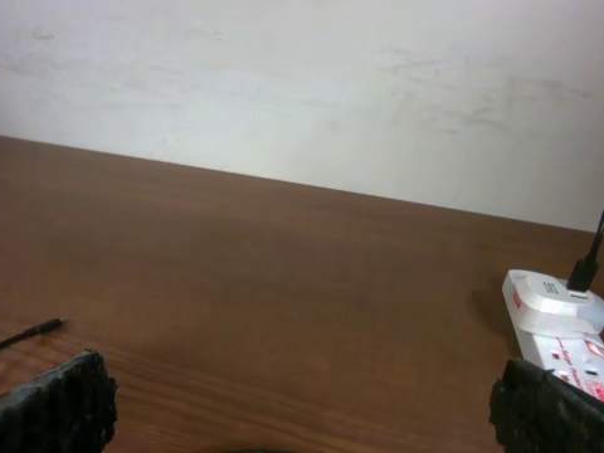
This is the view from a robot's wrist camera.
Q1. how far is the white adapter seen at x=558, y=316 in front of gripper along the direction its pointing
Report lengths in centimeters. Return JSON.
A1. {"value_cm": 20}

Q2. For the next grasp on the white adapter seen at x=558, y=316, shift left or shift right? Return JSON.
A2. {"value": "right"}

